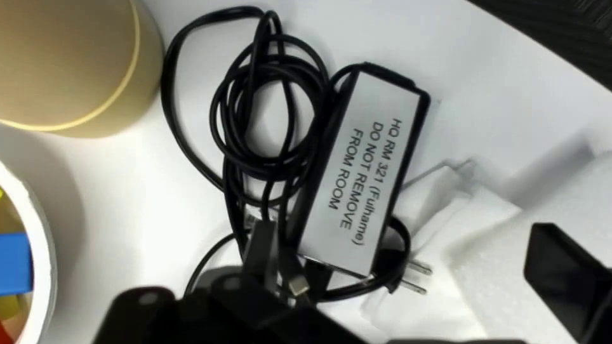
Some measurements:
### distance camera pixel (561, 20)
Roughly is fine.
1.07 meters

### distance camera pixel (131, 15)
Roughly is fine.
0.24 meters

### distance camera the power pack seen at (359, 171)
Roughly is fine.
0.25 meters

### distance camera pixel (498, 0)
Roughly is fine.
1.07 meters

